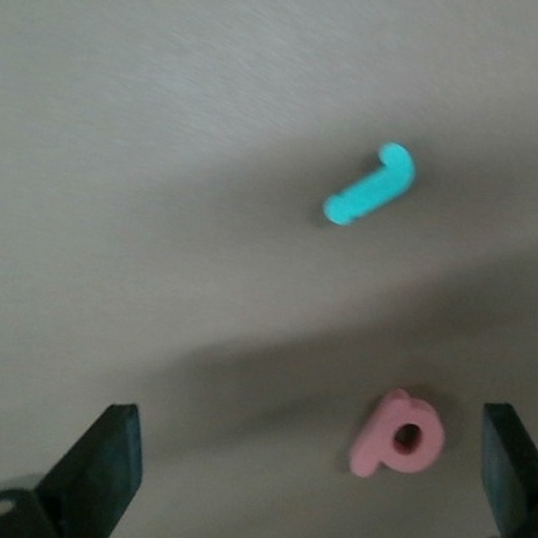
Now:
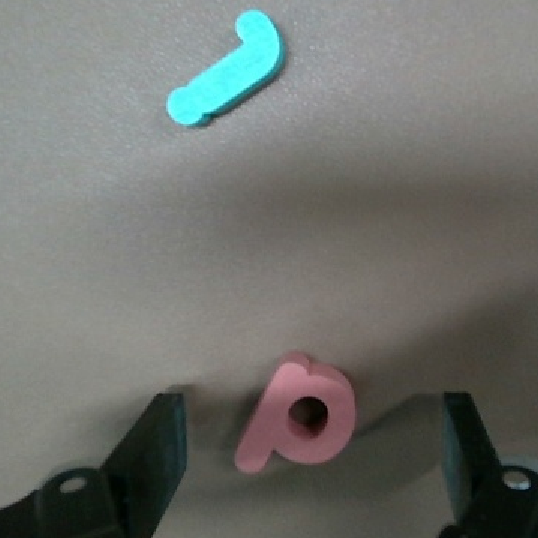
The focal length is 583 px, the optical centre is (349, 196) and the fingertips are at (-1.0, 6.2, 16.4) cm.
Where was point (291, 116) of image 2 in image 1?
[417, 218]
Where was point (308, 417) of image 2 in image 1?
[405, 438]
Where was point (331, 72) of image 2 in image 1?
[451, 189]
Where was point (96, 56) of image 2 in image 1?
[271, 168]
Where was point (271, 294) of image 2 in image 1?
[386, 346]
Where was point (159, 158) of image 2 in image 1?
[313, 243]
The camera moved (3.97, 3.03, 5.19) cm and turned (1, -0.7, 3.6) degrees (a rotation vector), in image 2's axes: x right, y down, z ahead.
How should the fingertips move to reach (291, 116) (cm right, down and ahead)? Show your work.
Match in image 1: (417, 218)
Lens distortion: small
Without the rotation = (417, 218) rotated by (-1, 0.7, -3.6) degrees = (426, 224)
Parallax in x = 426 - 291 = 135 px
Pixels from centre = 426 - 349 = 77 px
Depth = (focal length * move right - pixels from centre * move ahead) / parallax = (583 * 3.97 - 77 * 5.19) / 135 = (2314.51 - 399.63) / 135 = 1914.88 / 135 = 14.2 cm
Right of the camera = (x - centre x) * depth / focal length = (291 - 349) * 14.2 / 583 = -1.4 cm
Down from the camera = (y - centre y) * depth / focal length = (116 - 196) * 14.2 / 583 = -1.9 cm
Offset = (right, down, depth) - fingertips = (-1.4, -1.9, 14.2) - (-1.0, 6.2, 16.4) = (-0.4, -8.1, -2.2) cm
Between the fingers? no
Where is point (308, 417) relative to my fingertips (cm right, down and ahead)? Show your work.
Match in image 1: (405, 438)
Lens distortion: small
Without the rotation = (405, 438) rotated by (-1, 0.7, -3.6) degrees = (428, 446)
Parallax in x = 428 - 308 = 120 px
Pixels from centre = 428 - 349 = 79 px
Depth = (focal length * move right - pixels from centre * move ahead) / parallax = (583 * 3.97 - 79 * 5.19) / 120 = (2314.51 - 410.01) / 120 = 1904.5 / 120 = 15.9 cm
Right of the camera = (x - centre x) * depth / focal length = (308 - 349) * 15.9 / 583 = -1.1 cm
Down from the camera = (y - centre y) * depth / focal length = (417 - 196) * 15.9 / 583 = 6.0 cm
Offset = (right, down, depth) - fingertips = (-1.1, 6.0, 15.9) - (-1.0, 6.2, 16.4) = (-0.1, -0.2, -0.5) cm
Between the fingers? yes
